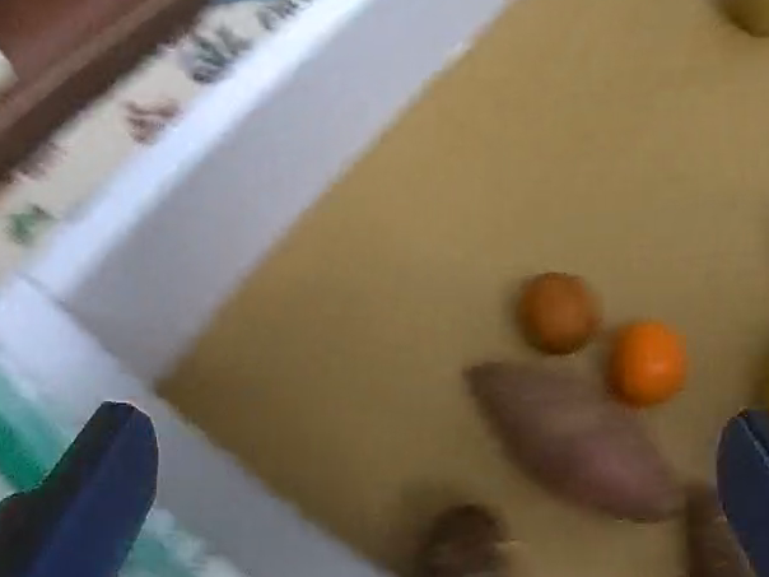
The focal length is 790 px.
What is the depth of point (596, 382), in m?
0.291
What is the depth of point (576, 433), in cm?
25.1
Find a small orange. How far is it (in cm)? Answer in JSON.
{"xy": [649, 359], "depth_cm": 27.1}
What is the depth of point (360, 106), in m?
0.316
